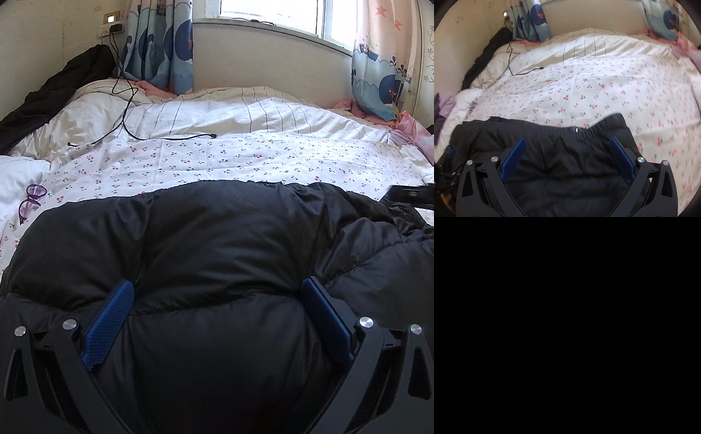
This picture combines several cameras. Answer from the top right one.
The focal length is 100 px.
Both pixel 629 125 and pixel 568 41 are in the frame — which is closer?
pixel 629 125

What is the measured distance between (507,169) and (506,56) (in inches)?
31.62

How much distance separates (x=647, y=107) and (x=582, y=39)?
1.752ft

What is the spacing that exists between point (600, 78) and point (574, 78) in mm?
90

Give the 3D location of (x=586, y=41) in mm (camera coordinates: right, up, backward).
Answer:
(117, 393, -491)

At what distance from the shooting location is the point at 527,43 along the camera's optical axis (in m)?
0.696

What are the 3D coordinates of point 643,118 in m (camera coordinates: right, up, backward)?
(0.174, -0.022, -0.183)

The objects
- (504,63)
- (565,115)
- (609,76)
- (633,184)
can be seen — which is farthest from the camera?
(504,63)

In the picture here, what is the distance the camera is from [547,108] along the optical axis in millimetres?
279

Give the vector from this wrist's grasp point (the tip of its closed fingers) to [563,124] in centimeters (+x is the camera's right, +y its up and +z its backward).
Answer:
(-0.9, 0.1, -10.6)

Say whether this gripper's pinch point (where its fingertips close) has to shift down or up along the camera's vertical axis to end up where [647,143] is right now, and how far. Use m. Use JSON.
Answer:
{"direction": "down", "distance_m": 0.032}

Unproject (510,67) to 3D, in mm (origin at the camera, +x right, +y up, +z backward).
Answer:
(-389, 287, -586)

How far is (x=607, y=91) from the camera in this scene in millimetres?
270

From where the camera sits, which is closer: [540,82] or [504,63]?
[540,82]

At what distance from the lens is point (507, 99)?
38.7cm

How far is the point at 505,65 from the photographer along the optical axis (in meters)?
0.587

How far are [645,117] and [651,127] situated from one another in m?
0.026

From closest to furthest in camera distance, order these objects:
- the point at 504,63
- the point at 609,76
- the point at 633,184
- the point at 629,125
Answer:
the point at 633,184 → the point at 629,125 → the point at 609,76 → the point at 504,63

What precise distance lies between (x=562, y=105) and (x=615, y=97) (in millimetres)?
143

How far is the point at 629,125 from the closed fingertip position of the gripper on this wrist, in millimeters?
144

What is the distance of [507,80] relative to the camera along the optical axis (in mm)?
495

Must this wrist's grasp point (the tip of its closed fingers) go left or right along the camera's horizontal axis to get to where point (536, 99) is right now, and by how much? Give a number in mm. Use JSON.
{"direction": "left", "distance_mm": 99}

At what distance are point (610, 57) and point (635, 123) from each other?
350 millimetres

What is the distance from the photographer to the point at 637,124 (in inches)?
7.15

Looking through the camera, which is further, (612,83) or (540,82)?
(540,82)

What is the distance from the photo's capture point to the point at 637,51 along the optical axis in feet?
1.245

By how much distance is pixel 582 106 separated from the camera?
10.15 inches
